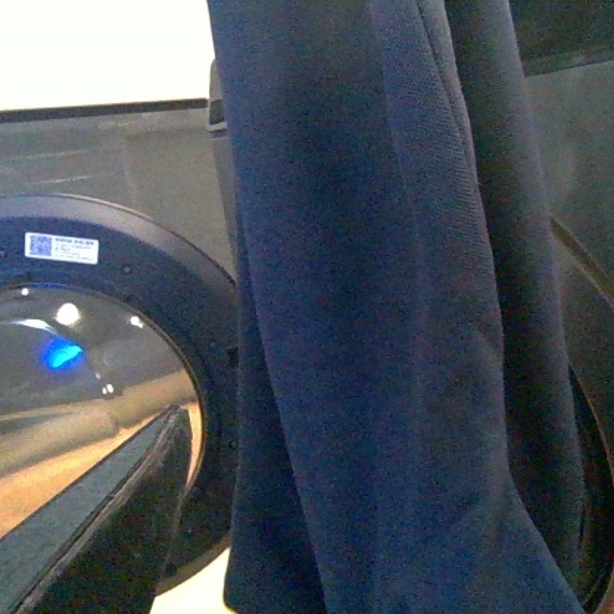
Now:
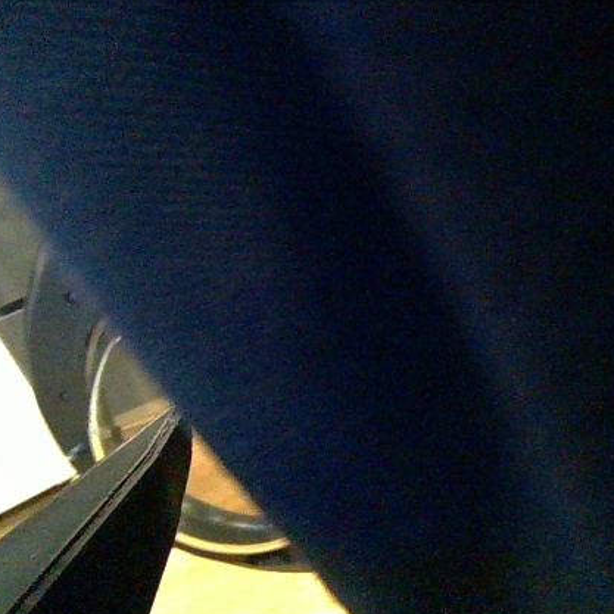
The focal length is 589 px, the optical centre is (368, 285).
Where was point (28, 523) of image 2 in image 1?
on the gripper
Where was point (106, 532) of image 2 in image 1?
on the gripper
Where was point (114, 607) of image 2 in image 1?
on the gripper
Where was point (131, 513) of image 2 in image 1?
on the gripper
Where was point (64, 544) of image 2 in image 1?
on the gripper
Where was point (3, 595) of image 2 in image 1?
on the gripper
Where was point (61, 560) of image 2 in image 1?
on the gripper
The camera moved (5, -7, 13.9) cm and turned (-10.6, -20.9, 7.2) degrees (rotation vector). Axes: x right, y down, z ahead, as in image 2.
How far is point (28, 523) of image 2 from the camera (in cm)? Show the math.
In image 1: it moves with the camera, so can't triangulate
Depth ≈ 6.8 cm
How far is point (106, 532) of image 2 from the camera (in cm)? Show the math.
In image 1: it moves with the camera, so can't triangulate
Depth ≈ 7.5 cm
